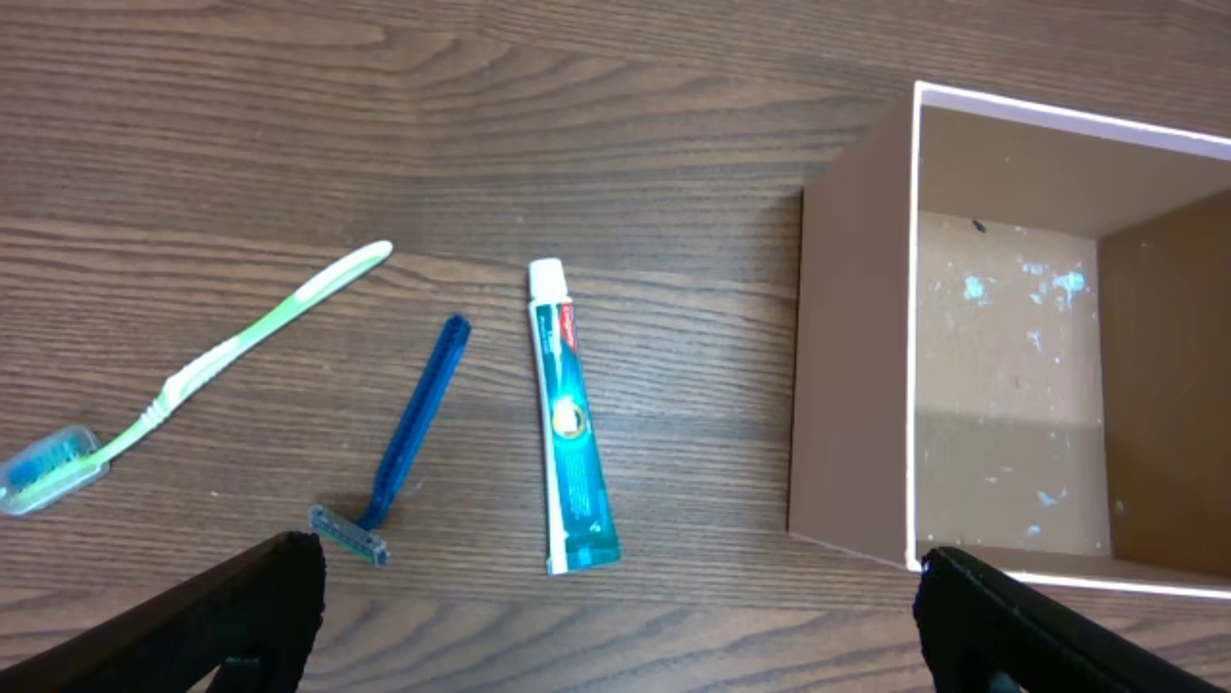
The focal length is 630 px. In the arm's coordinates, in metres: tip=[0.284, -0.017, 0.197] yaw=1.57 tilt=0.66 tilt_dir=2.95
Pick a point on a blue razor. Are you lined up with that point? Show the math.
Blue razor: pixel (408, 441)
Spot straight below the gripper: (549, 502)
Error right in the picture ≈ -0.065 m
Error up in the picture ≈ 0.026 m
Picture right, in the arm's axes = (cos(yaw), sin(yaw)) = (cos(1.57), sin(1.57)) = (0.001, 1.000)
Picture up, in the arm's axes = (-sin(yaw), cos(yaw)) = (-1.000, 0.001)
Move = error right × picture right + error up × picture up = -0.065 × (0.001, 1.000) + 0.026 × (-1.000, 0.001) = (-0.026, -0.065) m
Target = tip + move = (0.284, -0.017) + (-0.026, -0.065) = (0.258, -0.082) m
Distance to move = √((-0.026)² + (-0.065)²) = 0.070 m
Lined up (within 0.02 m)? 0.070 ≥ 0.02, so no
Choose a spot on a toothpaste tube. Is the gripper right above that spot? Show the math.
Toothpaste tube: pixel (568, 443)
Spot straight below the gripper: (549, 502)
Error right in the picture ≈ 0.007 m
Error up in the picture ≈ 0.027 m
Picture right, in the arm's axes = (cos(yaw), sin(yaw)) = (cos(1.57), sin(1.57)) = (0.001, 1.000)
Picture up, in the arm's axes = (-sin(yaw), cos(yaw)) = (-1.000, 0.001)
Move = error right × picture right + error up × picture up = 0.007 × (0.001, 1.000) + 0.027 × (-1.000, 0.001) = (-0.027, 0.007) m
Target = tip + move = (0.284, -0.017) + (-0.027, 0.007) = (0.257, -0.010) m
Distance to move = √((-0.027)² + 0.007²) = 0.028 m
Lined up (within 0.02 m)? 0.028 ≥ 0.02, so no
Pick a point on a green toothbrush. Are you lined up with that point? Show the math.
Green toothbrush: pixel (195, 376)
Spot straight below the gripper: (549, 502)
Error right in the picture ≈ -0.160 m
Error up in the picture ≈ 0.053 m
Picture right, in the arm's axes = (cos(yaw), sin(yaw)) = (cos(1.57), sin(1.57)) = (0.001, 1.000)
Picture up, in the arm's axes = (-sin(yaw), cos(yaw)) = (-1.000, 0.001)
Move = error right × picture right + error up × picture up = -0.160 × (0.001, 1.000) + 0.053 × (-1.000, 0.001) = (-0.053, -0.160) m
Target = tip + move = (0.284, -0.017) + (-0.053, -0.160) = (0.231, -0.177) m
Distance to move = √((-0.053)² + (-0.160)²) = 0.169 m
Lined up (within 0.02 m)? 0.169 ≥ 0.02, so no
